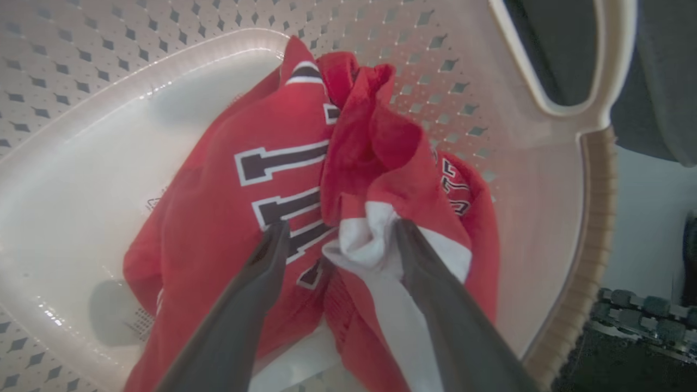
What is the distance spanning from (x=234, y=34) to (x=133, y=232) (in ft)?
0.524

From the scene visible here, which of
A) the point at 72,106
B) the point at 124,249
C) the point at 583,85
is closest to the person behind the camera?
the point at 72,106

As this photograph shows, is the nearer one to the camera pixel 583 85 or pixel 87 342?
pixel 87 342

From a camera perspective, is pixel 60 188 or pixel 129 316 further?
pixel 129 316

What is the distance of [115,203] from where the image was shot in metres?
0.179

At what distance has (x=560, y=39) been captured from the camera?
0.699 ft

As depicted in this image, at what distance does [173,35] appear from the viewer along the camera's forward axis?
0.545 ft

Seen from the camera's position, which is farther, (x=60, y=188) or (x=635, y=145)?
(x=635, y=145)

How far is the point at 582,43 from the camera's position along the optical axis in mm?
203

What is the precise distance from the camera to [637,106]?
0.688ft

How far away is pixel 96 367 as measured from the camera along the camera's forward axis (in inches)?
6.76

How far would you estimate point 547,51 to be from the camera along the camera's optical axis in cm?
22.8

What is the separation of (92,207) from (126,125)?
0.200 ft

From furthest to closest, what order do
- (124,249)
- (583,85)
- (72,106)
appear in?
1. (583,85)
2. (124,249)
3. (72,106)

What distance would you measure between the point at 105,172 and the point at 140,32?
0.094 m

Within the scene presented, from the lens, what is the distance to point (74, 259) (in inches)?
6.71

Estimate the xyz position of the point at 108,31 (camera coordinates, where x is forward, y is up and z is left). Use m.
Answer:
(0.141, 0.101, 0.139)

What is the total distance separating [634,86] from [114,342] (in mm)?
444

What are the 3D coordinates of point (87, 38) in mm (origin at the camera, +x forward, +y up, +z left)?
(136, 95, 147)

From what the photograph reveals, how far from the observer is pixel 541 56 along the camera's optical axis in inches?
9.33

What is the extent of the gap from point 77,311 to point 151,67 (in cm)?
17.6

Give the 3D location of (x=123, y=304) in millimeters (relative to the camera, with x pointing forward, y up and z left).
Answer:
(185, -69, 165)

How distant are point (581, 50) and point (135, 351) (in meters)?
0.421
